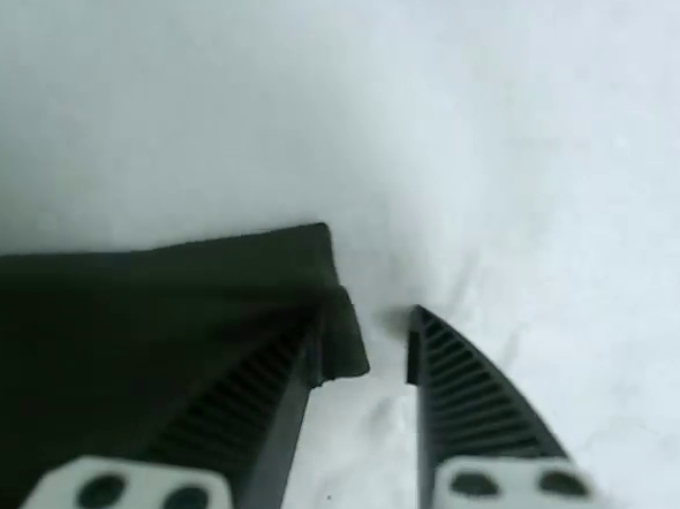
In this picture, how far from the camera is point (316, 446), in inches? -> About 6.2 in.
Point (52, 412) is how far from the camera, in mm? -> 143 mm, roughly.
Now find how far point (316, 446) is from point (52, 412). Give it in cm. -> Roughly 7.3 cm.
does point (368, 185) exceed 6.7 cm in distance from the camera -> yes
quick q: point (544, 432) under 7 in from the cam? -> yes
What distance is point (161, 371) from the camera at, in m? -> Around 0.140 m.
